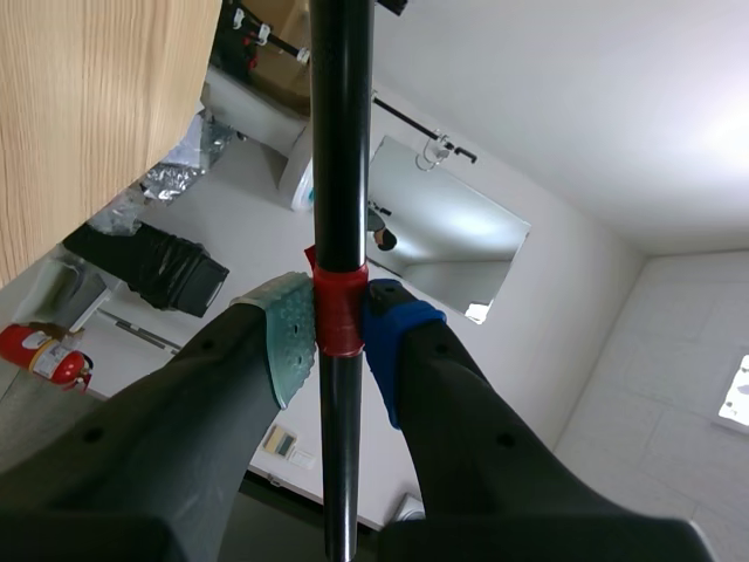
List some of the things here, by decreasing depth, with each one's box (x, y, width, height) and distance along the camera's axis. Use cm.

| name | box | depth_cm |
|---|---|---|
| rectangular mirror | [366, 137, 164, 186] | 250.0 |
| cardboard box | [242, 0, 69, 116] | 200.1 |
| clear plastic bag | [88, 110, 147, 125] | 178.9 |
| red fire extinguisher | [0, 324, 92, 67] | 174.8 |

